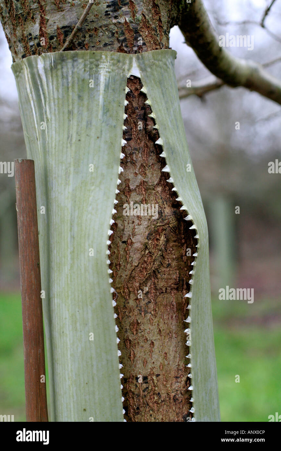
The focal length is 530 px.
How far should the jaws open to grab the brown wooden stake @ (30, 292)? Answer in millimeters.
Answer:
17 millimetres
How far is the brown wooden stake @ (30, 292) from where the picture was taken?
A) 484 millimetres
B) 147 millimetres
C) 267 millimetres
Answer:
A
